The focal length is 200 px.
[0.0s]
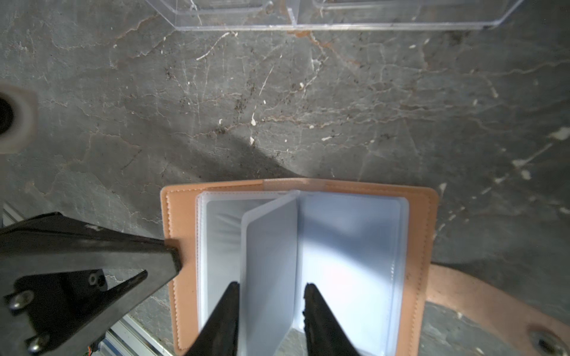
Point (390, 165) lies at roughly 11.5 cm from the camera.
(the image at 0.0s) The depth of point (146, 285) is 11.4 cm.
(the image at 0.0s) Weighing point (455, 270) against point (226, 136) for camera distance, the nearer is point (455, 270).
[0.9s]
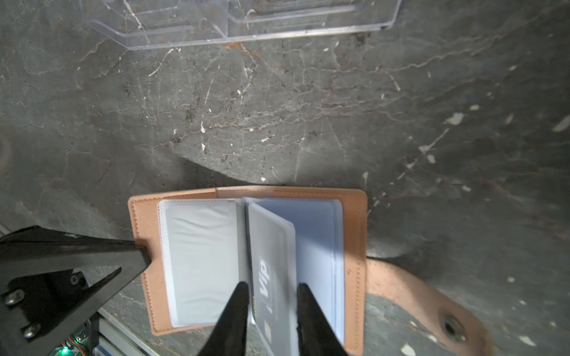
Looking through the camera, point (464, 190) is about 10.1 cm away.
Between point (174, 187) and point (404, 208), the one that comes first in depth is point (404, 208).
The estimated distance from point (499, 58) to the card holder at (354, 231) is 10.1 cm.
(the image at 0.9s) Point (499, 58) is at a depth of 8.9 cm.
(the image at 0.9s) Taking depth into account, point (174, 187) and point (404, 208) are 17.2 cm apart.
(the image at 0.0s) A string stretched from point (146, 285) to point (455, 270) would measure 17.3 cm.
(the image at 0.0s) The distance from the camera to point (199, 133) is 16.2 cm.
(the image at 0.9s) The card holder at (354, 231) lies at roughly 12.2 cm from the camera.
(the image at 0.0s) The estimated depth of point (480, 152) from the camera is 10.0 cm.
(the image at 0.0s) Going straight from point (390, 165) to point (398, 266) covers 5.5 cm.
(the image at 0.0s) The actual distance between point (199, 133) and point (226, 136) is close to 2.6 cm.
